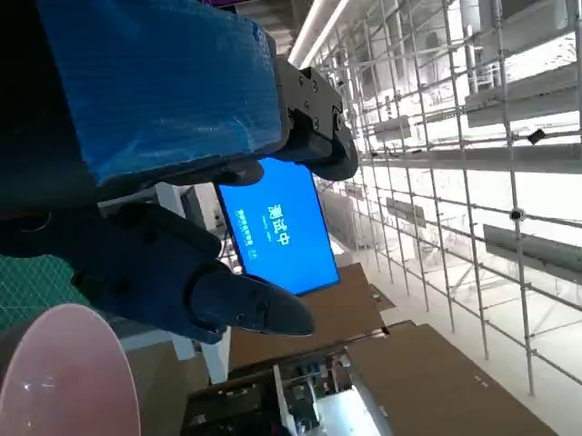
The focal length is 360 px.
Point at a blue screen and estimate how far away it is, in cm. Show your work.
Position in the image: (278, 238)
Edges: (233, 241), (322, 214)
Apparent size = √((322 − 233)² + (241 − 214)²) = 93 px
True size ≈ 31.9 cm
Distance = focal length × true size ÷ apparent size = 360 × 31.9 ÷ 93 = 123.5 cm
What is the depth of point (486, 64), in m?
2.667
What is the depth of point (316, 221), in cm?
123.7
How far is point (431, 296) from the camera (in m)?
4.063
